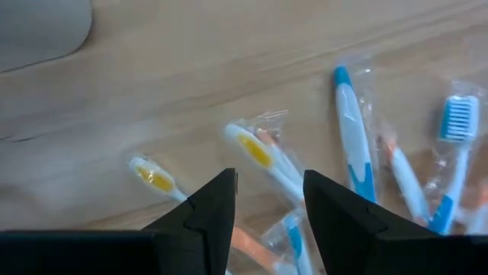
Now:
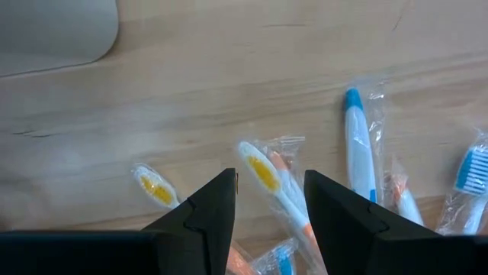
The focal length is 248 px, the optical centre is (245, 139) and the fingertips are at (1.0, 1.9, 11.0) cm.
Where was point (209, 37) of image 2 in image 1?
[187, 17]
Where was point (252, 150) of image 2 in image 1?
[239, 131]
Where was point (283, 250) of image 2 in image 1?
[291, 220]
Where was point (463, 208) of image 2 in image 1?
[450, 157]
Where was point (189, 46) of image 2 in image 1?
[168, 28]
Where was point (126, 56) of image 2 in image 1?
[103, 45]
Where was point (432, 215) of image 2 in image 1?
[423, 169]
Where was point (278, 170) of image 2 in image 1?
[268, 146]
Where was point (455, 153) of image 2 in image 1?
[435, 105]
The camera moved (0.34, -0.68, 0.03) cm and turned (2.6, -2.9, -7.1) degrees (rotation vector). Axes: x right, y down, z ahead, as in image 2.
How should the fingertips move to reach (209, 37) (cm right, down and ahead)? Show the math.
Match in image 1: (187, 17)
Lens distortion: small
With the camera's turn undone = (187, 17) rotated by (-2.6, 2.9, 7.1) degrees = (215, 26)
Parallax in y = 26 − 37 = -11 px
Pixels from centre = 26 − 139 = -113 px
Depth = (focal length × move down − pixels from centre × move ahead) / parallax = (248 × (-0.68) − (-113) × 0.03) / (-11) = (-168.64 − (-3.39)) / (-11) = -165.25 / (-11) = 15.0 cm
Right of the camera = (x − centre x) × depth / focal length = (209 − 245) × 15.0 / 248 = -2.2 cm
Down from the camera = (y − centre y) × depth / focal length = (37 − 139) × 15.0 / 248 = -6.2 cm
From the fingertips = (right, down, depth) − fingertips = (-2.2, -6.2, 15.0) − (1.0, 1.9, 11.0) = (-3.2, -8.1, 4.0) cm
Would the fingertips close on that exact spot? no
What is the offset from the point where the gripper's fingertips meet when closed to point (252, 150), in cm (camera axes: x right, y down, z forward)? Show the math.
Match in image 1: (239, 131)
Lens distortion: small
With the camera's turn undone = (239, 131) rotated by (-2.6, 2.9, 7.1) degrees = (252, 142)
Parallax in y = 142 − 150 = -8 px, too small to triangulate
Depth ≈ 15.3 cm
Right of the camera = (x − centre x) × depth / focal length = (252 − 245) × 15.3 / 248 = 0.4 cm
Down from the camera = (y − centre y) × depth / focal length = (150 − 139) × 15.3 / 248 = 0.7 cm
From the fingertips = (right, down, depth) − fingertips = (0.4, 0.7, 15.3) − (1.0, 1.9, 11.0) = (-0.6, -1.2, 4.3) cm
Would the fingertips close on that exact spot? no
